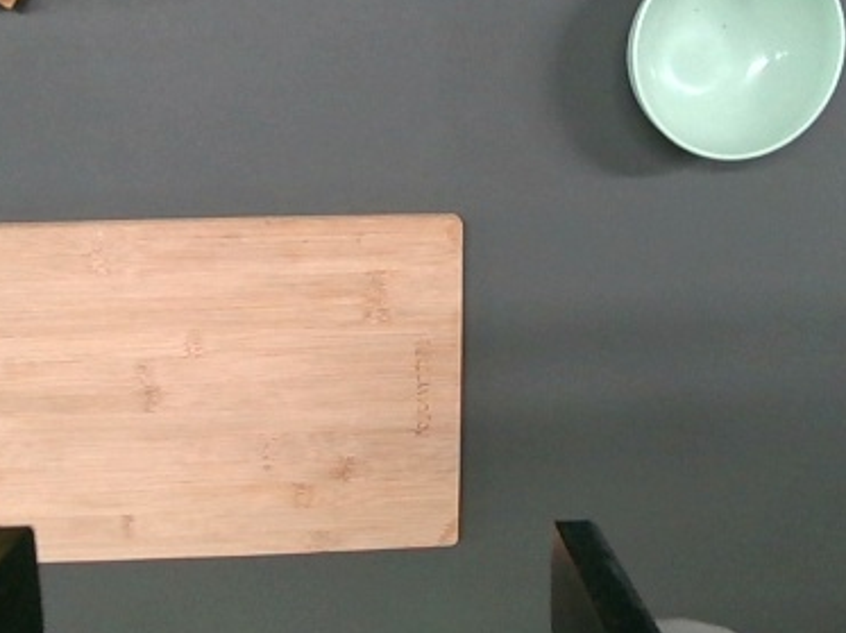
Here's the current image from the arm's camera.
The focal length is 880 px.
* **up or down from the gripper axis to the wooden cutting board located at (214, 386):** Down
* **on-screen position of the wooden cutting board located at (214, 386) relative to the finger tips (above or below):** Above
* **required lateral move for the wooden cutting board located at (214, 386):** Left
